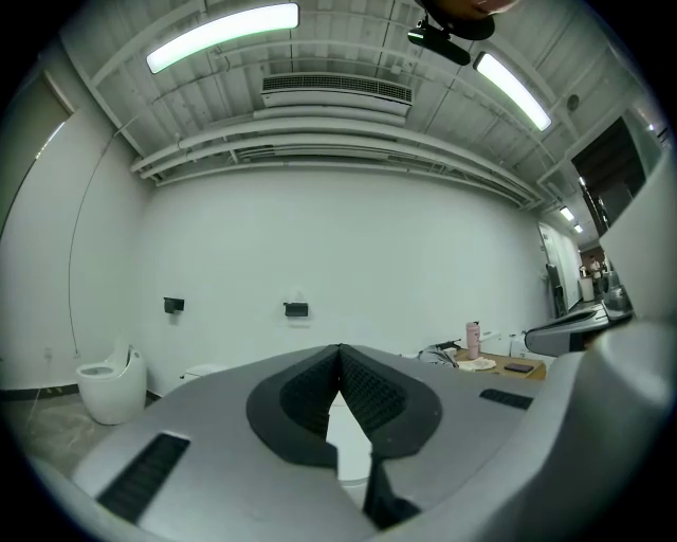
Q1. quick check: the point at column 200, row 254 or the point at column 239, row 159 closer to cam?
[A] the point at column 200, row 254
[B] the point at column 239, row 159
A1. A

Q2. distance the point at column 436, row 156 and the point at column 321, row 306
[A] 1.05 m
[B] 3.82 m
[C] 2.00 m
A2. C

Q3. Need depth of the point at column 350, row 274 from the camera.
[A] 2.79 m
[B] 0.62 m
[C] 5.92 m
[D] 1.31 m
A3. D

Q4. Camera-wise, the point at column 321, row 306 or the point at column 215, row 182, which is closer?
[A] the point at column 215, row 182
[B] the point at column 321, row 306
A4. B

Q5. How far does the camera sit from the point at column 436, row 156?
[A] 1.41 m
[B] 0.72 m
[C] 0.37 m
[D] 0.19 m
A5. A

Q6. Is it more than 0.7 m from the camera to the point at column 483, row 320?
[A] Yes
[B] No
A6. A

